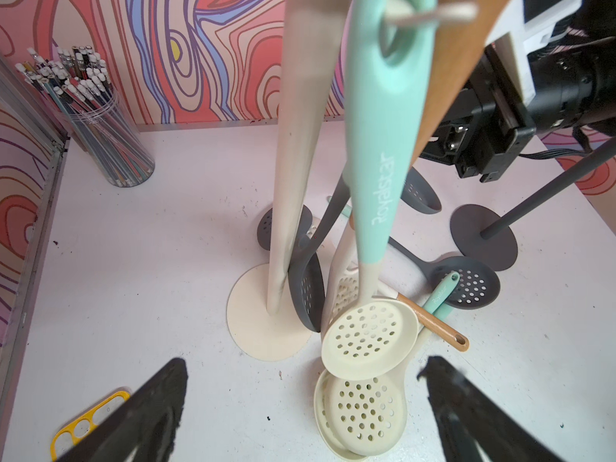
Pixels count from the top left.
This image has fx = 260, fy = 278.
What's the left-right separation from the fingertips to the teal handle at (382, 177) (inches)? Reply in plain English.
Laterally, the teal handle at (382, 177) lies away from the gripper tips by 0.9 in to the right.
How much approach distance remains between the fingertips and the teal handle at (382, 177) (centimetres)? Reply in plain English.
Moving straight along its axis, the tool tip reaches the level of the teal handle at (382, 177) after 1.3 cm.
